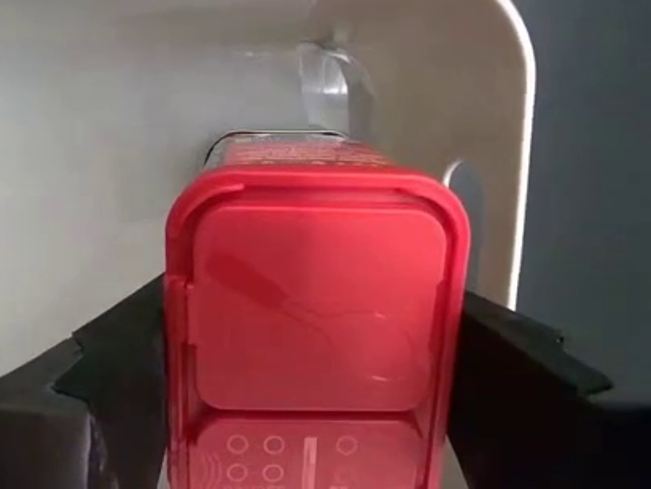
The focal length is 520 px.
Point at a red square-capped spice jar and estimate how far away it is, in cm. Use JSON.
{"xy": [314, 281], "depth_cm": 7.6}
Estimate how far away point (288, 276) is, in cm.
7.6
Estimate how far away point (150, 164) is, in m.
0.178
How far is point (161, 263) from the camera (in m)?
0.185
